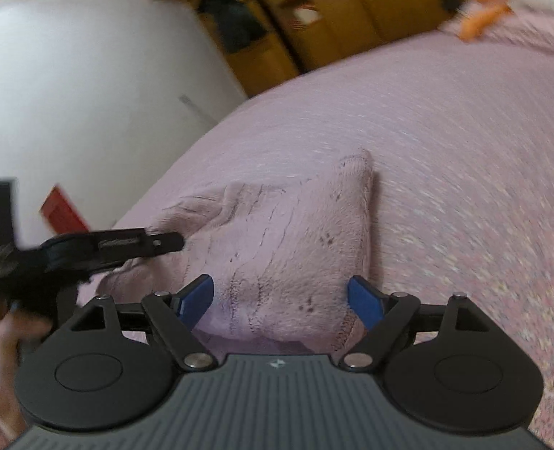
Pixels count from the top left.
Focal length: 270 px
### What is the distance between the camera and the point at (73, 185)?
1.76 m

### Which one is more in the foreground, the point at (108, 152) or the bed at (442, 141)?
The bed at (442, 141)

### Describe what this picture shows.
A black gripper with blue-tipped fingers is at a bunched-up pinkish cloth on a patterned pink sheet, with a hand at the left edge and blurry furniture behind.

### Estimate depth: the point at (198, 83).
3.15 m

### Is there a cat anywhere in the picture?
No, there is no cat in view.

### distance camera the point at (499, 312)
0.14 m

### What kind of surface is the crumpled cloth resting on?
A pink sheet with small pale floral motifs

